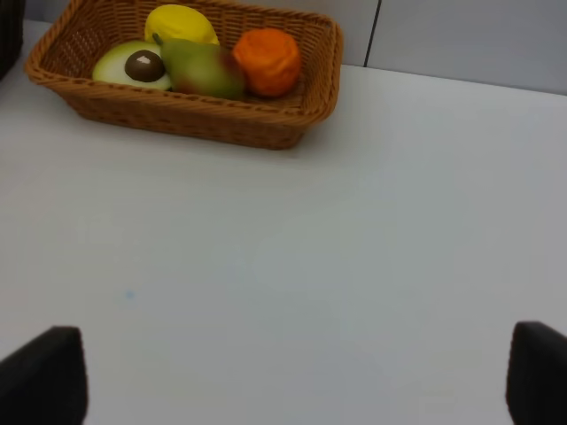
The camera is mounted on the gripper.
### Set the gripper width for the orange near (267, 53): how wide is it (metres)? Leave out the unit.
0.063

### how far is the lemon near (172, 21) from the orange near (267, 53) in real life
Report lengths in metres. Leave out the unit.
0.106

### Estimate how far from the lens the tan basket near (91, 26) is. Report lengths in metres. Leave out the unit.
0.598

